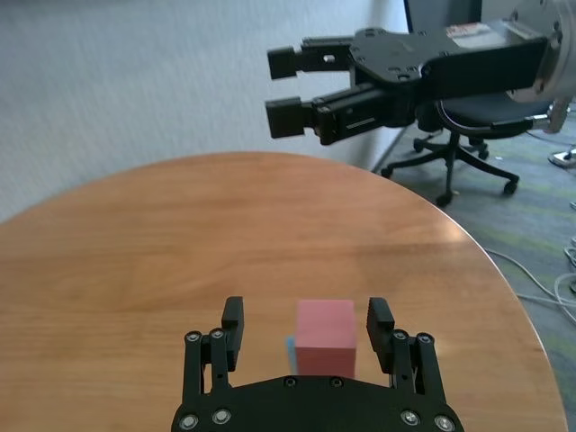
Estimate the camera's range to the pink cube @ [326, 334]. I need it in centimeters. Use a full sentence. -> The distance between the lens and the pink cube @ [326, 334] is 17.3 centimeters.
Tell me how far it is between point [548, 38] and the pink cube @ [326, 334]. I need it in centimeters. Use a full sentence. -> The real-world distance between point [548, 38] and the pink cube @ [326, 334] is approximately 18.9 centimeters.
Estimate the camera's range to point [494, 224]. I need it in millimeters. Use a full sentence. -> The distance from the camera to point [494, 224] is 1517 millimeters.
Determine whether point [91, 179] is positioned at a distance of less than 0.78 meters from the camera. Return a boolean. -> True
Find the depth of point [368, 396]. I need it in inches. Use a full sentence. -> The camera is separated from point [368, 396] by 4.2 inches.
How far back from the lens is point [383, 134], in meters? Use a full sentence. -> Relative to the camera, point [383, 134] sits at a depth of 1.957 meters.
